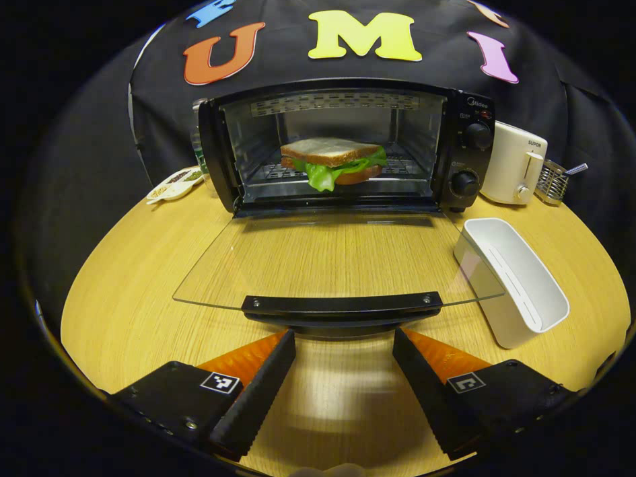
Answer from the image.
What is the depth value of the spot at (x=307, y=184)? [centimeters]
26.7 centimeters.
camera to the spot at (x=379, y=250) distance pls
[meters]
0.225 meters.
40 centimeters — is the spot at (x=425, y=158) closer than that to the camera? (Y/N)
Y.
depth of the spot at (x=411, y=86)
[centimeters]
14.6 centimeters.
